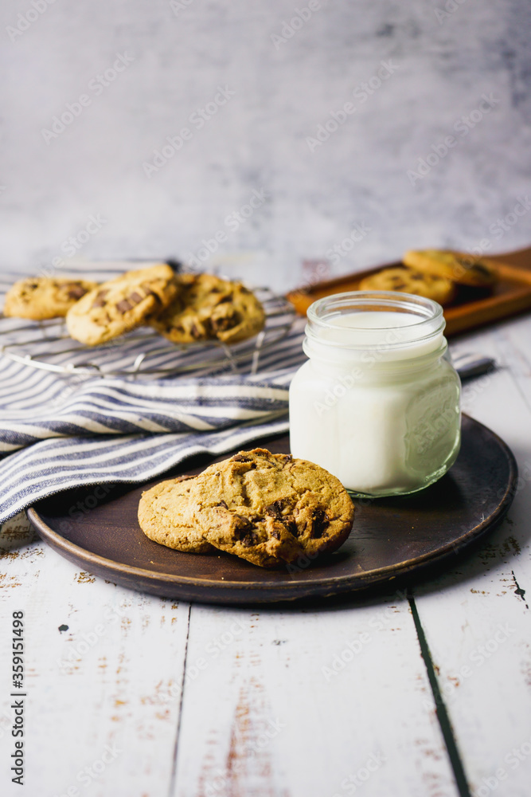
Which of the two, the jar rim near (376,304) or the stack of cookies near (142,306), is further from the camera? Comparing the stack of cookies near (142,306) and the jar rim near (376,304), the more distant object is the stack of cookies.
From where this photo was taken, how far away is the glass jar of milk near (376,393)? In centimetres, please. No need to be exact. Seen from the camera, the glass jar of milk near (376,393) lies at a depth of 51cm.
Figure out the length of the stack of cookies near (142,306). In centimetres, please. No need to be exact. The physical length of the stack of cookies near (142,306) comes to roughly 16cm.
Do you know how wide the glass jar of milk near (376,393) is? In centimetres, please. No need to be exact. The span of the glass jar of milk near (376,393) from edge to edge is 8cm.
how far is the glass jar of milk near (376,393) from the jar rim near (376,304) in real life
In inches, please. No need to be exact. The distance of the jar rim near (376,304) from the glass jar of milk near (376,393) is about 3in.
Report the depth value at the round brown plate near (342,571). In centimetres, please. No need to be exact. From where the picture was taken, the round brown plate near (342,571) is about 47cm away.
